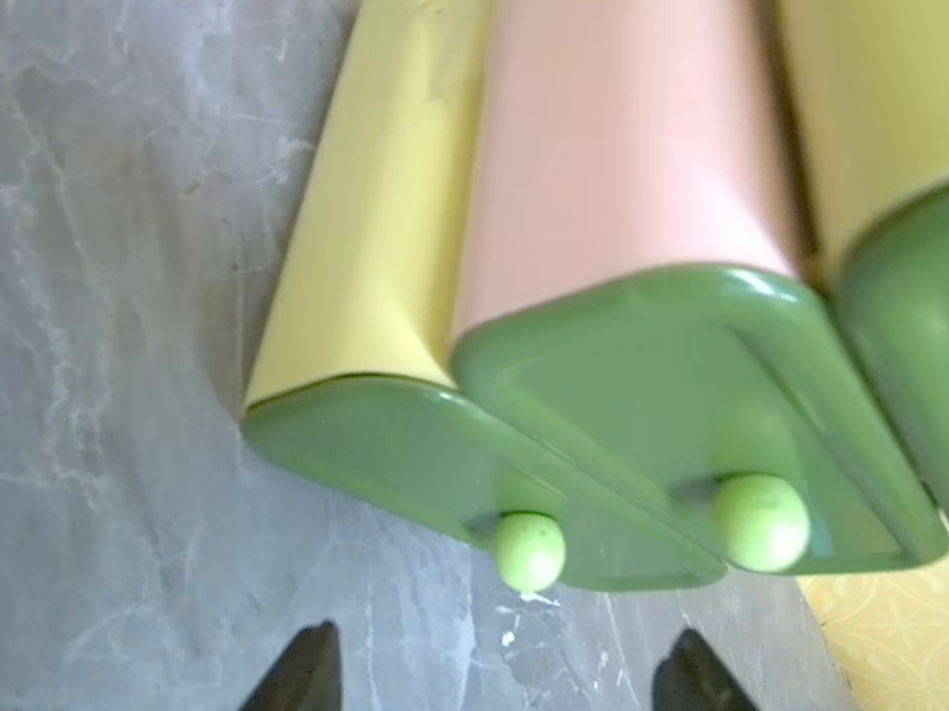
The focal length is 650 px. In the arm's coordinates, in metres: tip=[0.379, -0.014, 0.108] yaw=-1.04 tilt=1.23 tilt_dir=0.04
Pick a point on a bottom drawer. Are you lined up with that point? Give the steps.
Bottom drawer: pixel (407, 457)
Going straight down, the gripper lands at: (136, 673)
Gap right in the picture ~ 0.034 m
Gap up in the picture ~ 0.046 m
Picture right, in the arm's axes = (cos(yaw), sin(yaw)) = (cos(-1.04), sin(-1.04)) = (0.506, -0.862)
Picture up, in the arm's axes = (-sin(yaw), cos(yaw)) = (0.862, 0.506)
Move = gap right * picture right + gap up * picture up = 0.034 * (0.506, -0.862) + 0.046 * (0.862, 0.506) = (0.057, -0.006) m
Target = tip + move = (0.379, -0.014) + (0.057, -0.006) = (0.436, -0.020) m
Length of the move = sqrt(0.057**2 + (-0.006)**2) = 0.057 m
Lined up (within 0.02 m)? 0.057 >= 0.02, so no
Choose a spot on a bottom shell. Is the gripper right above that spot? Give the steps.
Bottom shell: pixel (389, 189)
Going straight down, the gripper lands at: (136, 673)
Gap right in the picture ~ 0.007 m
Gap up in the picture ~ 0.104 m
Picture right, in the arm's axes = (cos(yaw), sin(yaw)) = (cos(-1.04), sin(-1.04)) = (0.506, -0.862)
Picture up, in the arm's axes = (-sin(yaw), cos(yaw)) = (0.862, 0.506)
Move = gap right * picture right + gap up * picture up = 0.007 * (0.506, -0.862) + 0.104 * (0.862, 0.506) = (0.093, 0.047) m
Target = tip + move = (0.379, -0.014) + (0.093, 0.047) = (0.472, 0.033) m
Length of the move = sqrt(0.093**2 + 0.047**2) = 0.104 m
Lined up (within 0.02 m)? 0.104 >= 0.02, so no
